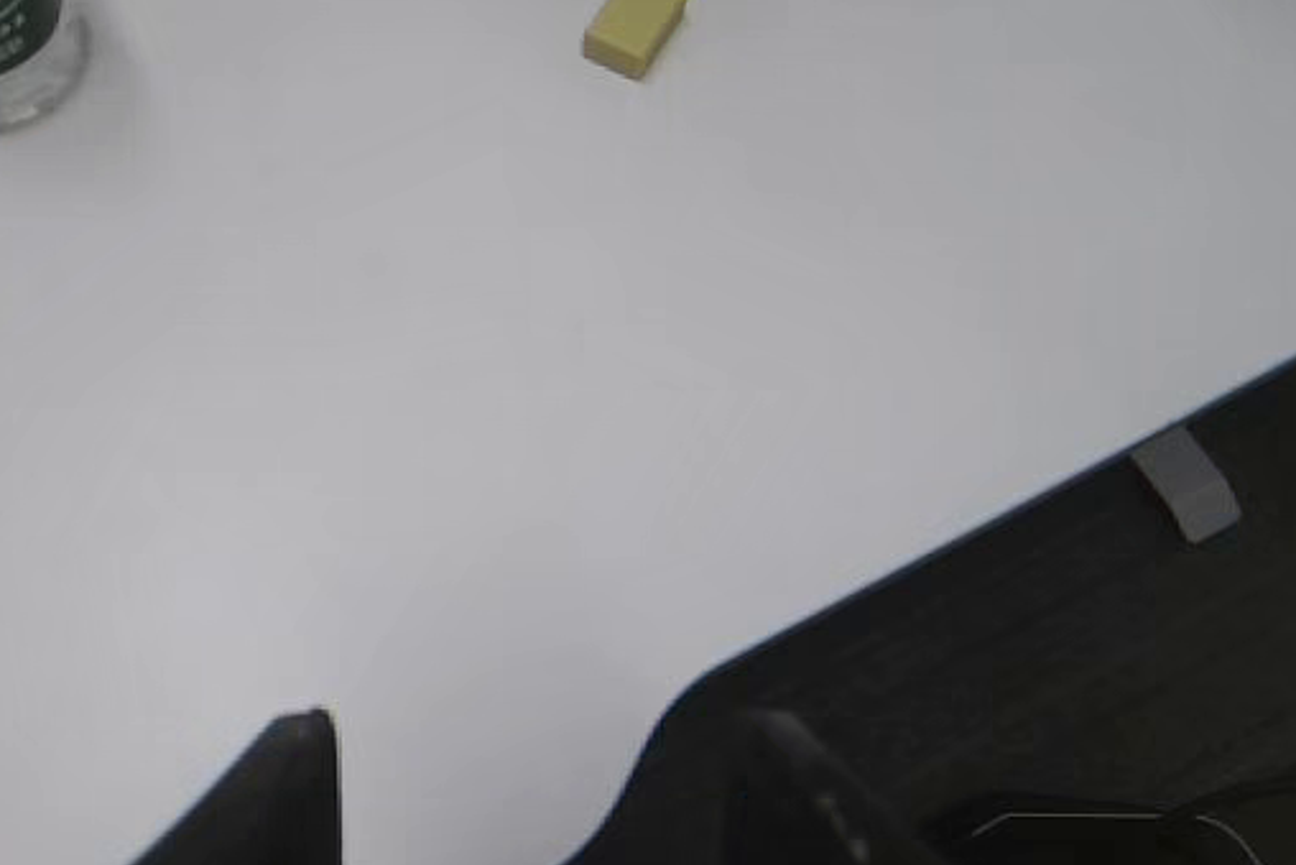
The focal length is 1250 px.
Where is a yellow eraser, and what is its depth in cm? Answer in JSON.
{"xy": [636, 21], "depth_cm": 38.5}
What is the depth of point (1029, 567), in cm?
102.0
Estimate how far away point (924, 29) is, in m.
0.399
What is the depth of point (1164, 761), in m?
0.962
